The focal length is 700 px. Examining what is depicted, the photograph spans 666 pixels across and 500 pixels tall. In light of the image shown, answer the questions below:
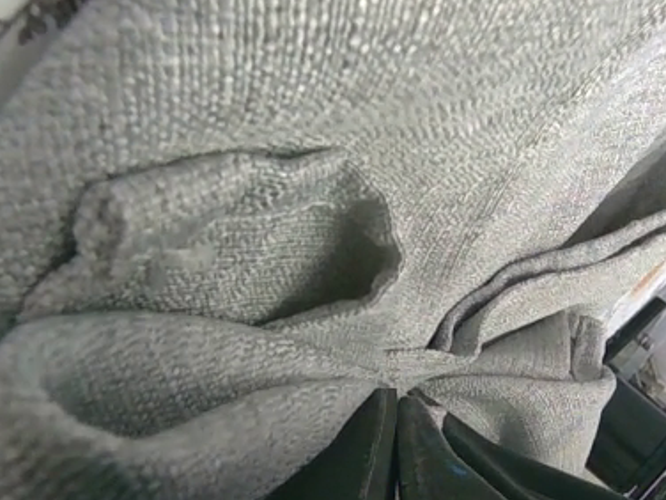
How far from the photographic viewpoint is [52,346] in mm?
75

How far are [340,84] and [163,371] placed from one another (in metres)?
0.041

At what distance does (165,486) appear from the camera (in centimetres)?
8.0

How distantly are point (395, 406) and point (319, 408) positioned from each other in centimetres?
2.2

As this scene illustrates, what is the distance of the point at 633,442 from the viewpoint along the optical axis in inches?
16.04

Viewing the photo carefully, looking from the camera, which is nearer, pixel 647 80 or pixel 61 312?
pixel 61 312

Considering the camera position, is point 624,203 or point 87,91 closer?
point 87,91

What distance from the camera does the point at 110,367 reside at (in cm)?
8.1

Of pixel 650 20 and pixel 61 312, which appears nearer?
pixel 61 312

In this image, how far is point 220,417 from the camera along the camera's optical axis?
9.3 centimetres

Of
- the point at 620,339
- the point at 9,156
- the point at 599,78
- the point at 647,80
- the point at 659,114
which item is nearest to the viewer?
the point at 9,156

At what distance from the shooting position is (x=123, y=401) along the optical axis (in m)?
0.084

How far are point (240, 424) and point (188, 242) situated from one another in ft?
0.087

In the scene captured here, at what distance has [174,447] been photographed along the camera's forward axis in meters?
0.083

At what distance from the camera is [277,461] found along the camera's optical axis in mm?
100

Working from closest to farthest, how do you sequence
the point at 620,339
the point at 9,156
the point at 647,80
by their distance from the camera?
the point at 9,156
the point at 647,80
the point at 620,339

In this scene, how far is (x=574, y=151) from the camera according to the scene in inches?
6.06

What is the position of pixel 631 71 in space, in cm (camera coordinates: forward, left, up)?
(14.6, -6.3, 3.8)

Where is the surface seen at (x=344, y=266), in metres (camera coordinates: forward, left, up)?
(0.117, -0.002, -0.003)

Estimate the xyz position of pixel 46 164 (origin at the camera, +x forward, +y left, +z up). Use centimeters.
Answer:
(6.6, 2.6, 0.8)

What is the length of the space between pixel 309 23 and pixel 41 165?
0.030m

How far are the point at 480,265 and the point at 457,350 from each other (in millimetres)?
26
